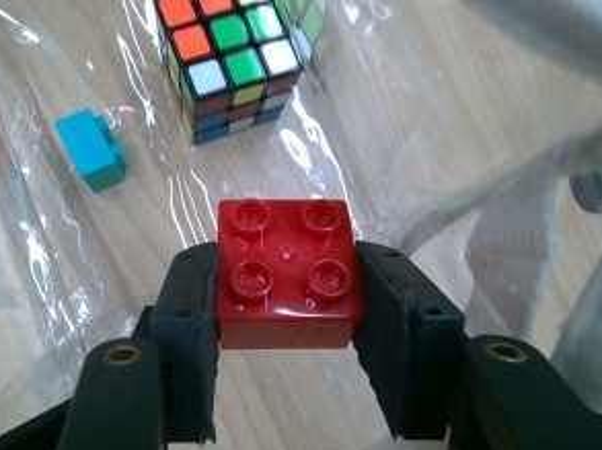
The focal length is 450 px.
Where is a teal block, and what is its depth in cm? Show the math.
Position in the image: (83, 130)
Opposite edges: (73, 158), (112, 140)
Size in pixels = √((112 − 73)² + (158 − 140)²) = 43 px
Actual size ≈ 2.2 cm
Depth = focal length × actual size ÷ size in pixels = 450 × 2.2 ÷ 43 = 23.0 cm
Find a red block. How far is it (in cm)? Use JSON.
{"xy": [288, 298], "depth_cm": 9.6}
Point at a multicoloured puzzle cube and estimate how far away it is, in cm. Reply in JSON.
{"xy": [235, 68], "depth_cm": 20.8}
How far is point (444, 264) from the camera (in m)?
0.27
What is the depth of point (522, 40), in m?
0.29
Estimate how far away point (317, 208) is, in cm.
11.0
